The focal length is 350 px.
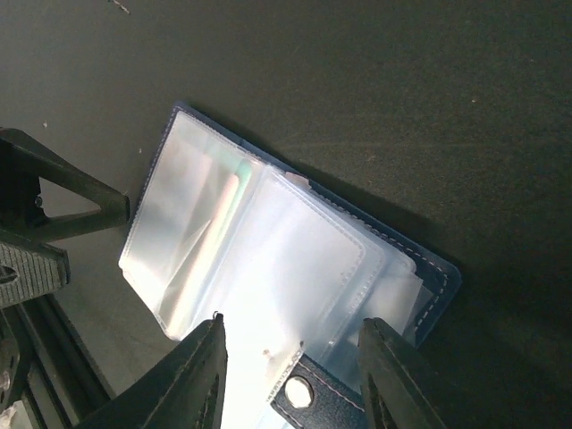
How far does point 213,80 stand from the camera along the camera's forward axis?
0.18m

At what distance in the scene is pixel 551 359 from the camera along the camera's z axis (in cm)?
9.0

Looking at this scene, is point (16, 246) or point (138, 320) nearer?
point (16, 246)

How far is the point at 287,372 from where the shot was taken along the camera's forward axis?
0.375ft

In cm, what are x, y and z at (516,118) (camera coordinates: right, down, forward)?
(6.7, -2.8, 9.9)

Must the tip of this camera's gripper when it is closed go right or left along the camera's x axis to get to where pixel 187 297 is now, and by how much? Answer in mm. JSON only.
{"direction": "left", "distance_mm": 47}

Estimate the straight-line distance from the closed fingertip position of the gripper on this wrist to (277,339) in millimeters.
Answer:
25

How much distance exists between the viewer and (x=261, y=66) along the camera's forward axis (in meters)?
0.16

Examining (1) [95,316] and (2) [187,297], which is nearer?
(2) [187,297]

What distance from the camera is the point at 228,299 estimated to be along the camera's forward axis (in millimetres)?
140

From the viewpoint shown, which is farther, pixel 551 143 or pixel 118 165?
pixel 118 165

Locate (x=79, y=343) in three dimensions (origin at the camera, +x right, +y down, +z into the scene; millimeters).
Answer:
(-141, 89, 241)

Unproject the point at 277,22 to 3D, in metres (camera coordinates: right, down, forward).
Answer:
(-0.002, -0.085, 0.153)

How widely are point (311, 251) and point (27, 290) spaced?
0.11 meters

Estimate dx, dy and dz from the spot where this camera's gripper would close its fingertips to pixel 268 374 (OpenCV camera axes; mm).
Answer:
(-8, 21, 24)

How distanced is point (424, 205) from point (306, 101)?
0.06 m

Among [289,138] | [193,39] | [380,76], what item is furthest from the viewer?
[193,39]

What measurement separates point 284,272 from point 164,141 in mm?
114

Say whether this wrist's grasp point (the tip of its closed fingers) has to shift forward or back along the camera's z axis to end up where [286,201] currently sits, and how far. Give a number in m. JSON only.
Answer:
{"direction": "forward", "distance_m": 0.030}

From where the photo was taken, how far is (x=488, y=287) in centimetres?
10.0

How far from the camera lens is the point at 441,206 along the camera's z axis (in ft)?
0.36

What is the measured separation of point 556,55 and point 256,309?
0.391 feet

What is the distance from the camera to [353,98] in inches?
5.09

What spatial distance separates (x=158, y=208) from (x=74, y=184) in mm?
47

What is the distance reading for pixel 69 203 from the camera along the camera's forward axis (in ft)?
0.87

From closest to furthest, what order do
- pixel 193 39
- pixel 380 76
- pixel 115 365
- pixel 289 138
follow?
pixel 380 76
pixel 289 138
pixel 193 39
pixel 115 365

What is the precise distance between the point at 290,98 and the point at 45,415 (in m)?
0.29
